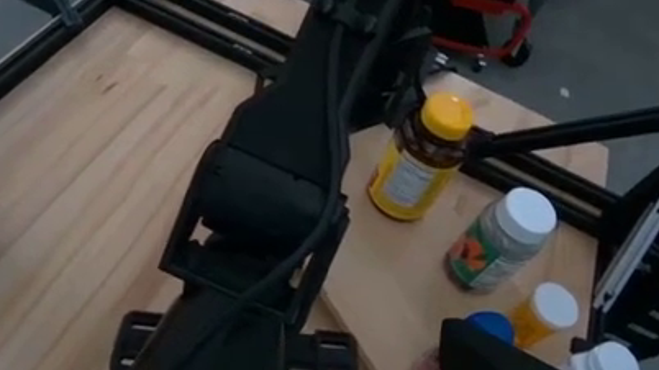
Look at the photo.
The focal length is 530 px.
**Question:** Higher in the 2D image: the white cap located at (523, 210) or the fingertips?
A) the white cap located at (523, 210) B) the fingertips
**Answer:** A) the white cap located at (523, 210)

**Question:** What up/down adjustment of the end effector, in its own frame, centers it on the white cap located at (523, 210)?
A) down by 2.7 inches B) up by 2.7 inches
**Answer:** A) down by 2.7 inches

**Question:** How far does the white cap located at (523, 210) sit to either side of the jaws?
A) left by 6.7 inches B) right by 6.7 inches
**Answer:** B) right by 6.7 inches

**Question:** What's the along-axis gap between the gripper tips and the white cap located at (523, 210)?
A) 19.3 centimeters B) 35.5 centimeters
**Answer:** B) 35.5 centimeters

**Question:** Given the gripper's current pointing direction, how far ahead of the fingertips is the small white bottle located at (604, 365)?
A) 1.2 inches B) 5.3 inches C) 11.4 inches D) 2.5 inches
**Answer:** C) 11.4 inches

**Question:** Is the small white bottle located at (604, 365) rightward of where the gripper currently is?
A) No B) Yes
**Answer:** B) Yes

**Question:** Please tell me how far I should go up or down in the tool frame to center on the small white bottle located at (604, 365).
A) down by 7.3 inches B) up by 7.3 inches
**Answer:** A) down by 7.3 inches

